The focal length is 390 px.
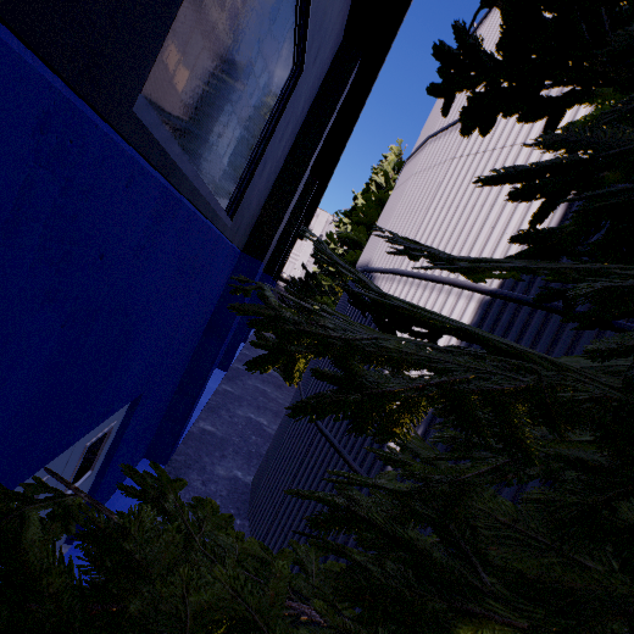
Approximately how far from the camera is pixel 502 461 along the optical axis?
2207mm

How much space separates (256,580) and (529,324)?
13.5ft

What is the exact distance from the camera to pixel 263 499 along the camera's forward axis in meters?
7.95

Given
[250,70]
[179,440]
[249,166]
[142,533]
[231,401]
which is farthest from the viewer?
[231,401]

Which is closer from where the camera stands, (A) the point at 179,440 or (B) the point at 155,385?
(B) the point at 155,385

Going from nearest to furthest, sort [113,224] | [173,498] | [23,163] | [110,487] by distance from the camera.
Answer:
[23,163] < [173,498] < [113,224] < [110,487]

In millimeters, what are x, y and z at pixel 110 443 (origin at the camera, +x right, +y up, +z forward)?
(-2917, -1805, 5669)

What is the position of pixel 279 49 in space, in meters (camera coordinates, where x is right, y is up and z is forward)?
(-0.43, 3.19, 4.84)

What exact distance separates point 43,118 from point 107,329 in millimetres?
1978

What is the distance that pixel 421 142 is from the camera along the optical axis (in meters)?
9.10

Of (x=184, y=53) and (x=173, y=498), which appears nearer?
(x=173, y=498)

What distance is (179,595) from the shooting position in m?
1.26

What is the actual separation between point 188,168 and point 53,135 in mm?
1702

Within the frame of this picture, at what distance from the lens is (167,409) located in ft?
28.6

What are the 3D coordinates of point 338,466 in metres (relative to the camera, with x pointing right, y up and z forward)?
(0.35, -2.38, 6.09)

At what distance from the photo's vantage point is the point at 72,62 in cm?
164

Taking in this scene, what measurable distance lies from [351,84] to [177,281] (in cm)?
789

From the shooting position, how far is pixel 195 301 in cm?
630

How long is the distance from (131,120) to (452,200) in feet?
17.4

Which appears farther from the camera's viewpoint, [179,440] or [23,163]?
[179,440]

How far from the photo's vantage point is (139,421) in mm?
6385

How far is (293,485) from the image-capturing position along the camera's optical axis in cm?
696

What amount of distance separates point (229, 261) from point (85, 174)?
572 cm
